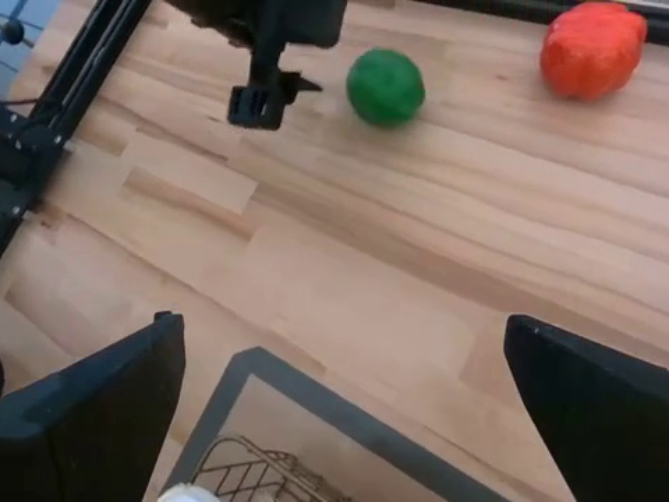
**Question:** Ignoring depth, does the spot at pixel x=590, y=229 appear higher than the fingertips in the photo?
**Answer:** Yes.

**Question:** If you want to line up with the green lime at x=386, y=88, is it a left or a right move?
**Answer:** Confirmed: right.

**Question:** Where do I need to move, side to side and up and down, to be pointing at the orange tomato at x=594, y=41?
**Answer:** Needs 21.5 cm right and 9.0 cm up to point at the orange tomato at x=594, y=41.

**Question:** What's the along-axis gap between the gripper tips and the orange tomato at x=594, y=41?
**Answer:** 29.8 cm or so.

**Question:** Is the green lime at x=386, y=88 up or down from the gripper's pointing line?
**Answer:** To aim directly at the green lime at x=386, y=88, the end effector must shift, in its own frame, up.

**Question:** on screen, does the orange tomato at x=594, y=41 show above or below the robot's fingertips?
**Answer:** In the image, the orange tomato at x=594, y=41 is above the robot's fingertips.

